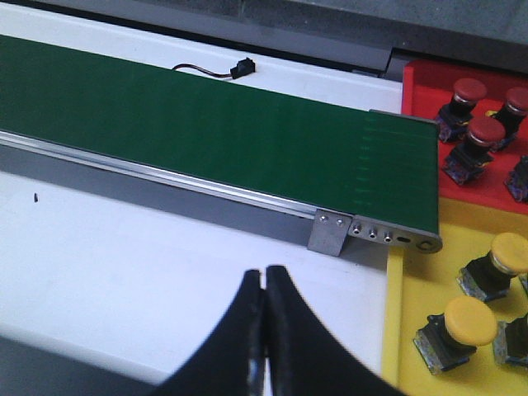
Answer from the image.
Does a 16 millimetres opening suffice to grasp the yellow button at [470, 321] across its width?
No
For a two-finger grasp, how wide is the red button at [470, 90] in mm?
37
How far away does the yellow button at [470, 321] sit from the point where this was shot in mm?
300
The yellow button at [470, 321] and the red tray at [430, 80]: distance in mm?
401
